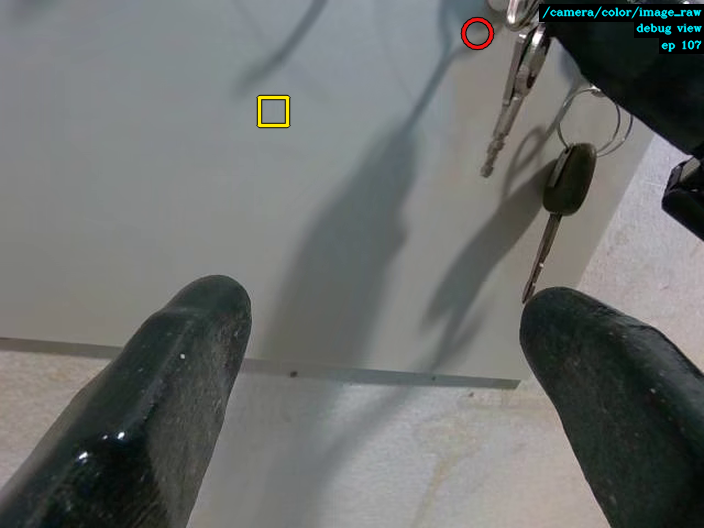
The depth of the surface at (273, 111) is 16.4 centimetres.
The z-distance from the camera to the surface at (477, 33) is 17.8 centimetres.
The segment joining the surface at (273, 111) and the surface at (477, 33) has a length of 8.8 centimetres.
